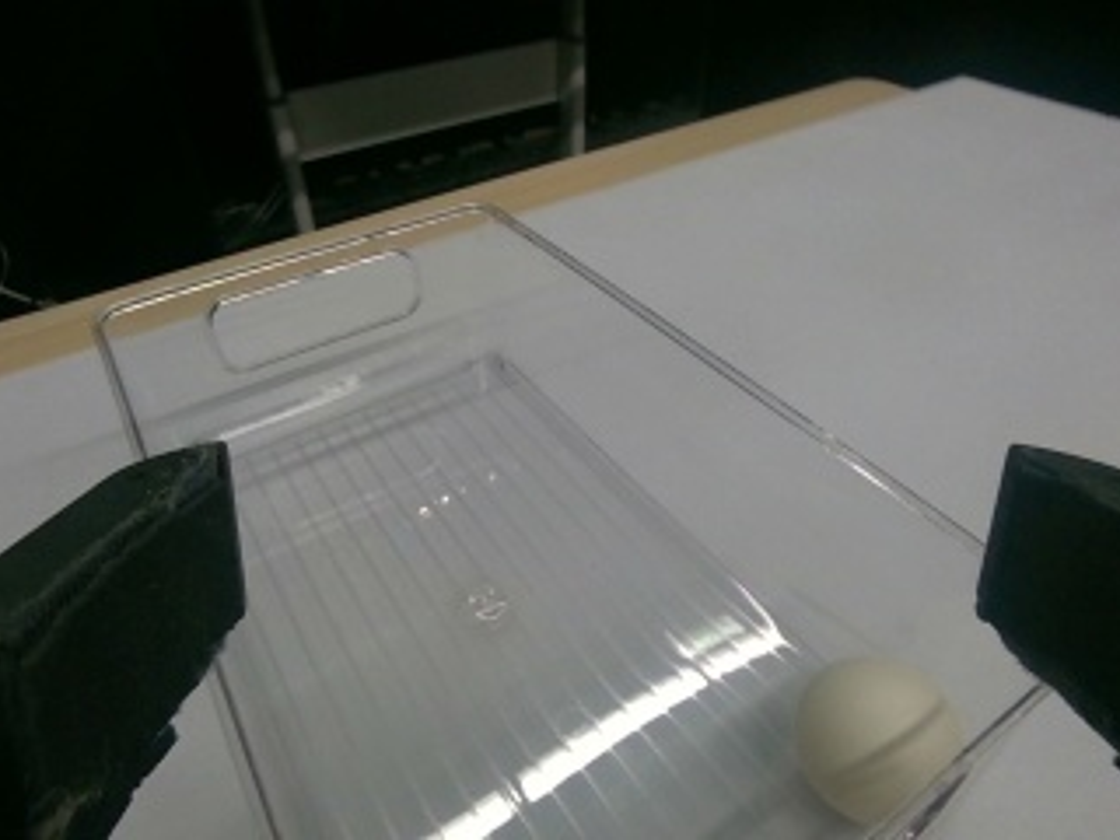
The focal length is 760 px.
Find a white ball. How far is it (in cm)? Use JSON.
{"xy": [880, 740], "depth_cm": 17.6}
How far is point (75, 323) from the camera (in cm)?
45.2
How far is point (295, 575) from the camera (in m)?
0.27
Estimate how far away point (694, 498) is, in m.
0.29
